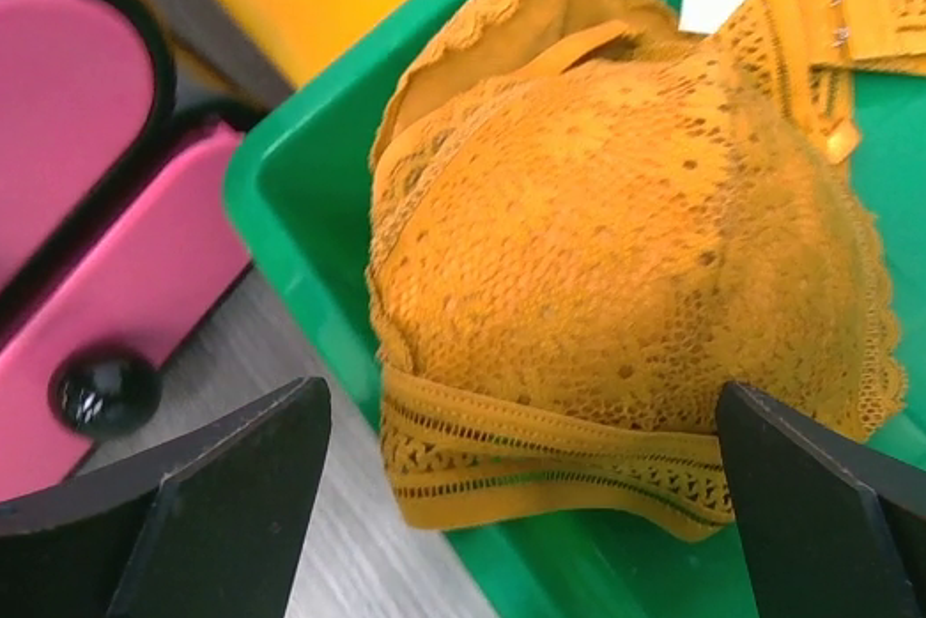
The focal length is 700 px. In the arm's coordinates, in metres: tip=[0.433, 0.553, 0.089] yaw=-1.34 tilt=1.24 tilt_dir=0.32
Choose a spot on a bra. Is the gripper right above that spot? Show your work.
Bra: at (622, 227)
Going straight down, the gripper lands at: (519, 399)
Error right in the image ≈ 0.026 m
Error up in the image ≈ 0.027 m
Image right, in the arm's axes = (cos(yaw), sin(yaw)) = (cos(-1.34), sin(-1.34)) = (0.229, -0.973)
Image up, in the arm's axes = (-sin(yaw), cos(yaw)) = (0.973, 0.229)
Move = error right · image right + error up · image up = 0.026 · (0.229, -0.973) + 0.027 · (0.973, 0.229) = (0.032, -0.019) m
Goal = tip + move = (0.433, 0.553) + (0.032, -0.019) = (0.465, 0.534) m
Length of the move = √(0.032² + (-0.019)²) = 0.037 m
Lined up (within 0.02 m)? 0.037 ≥ 0.02, so no
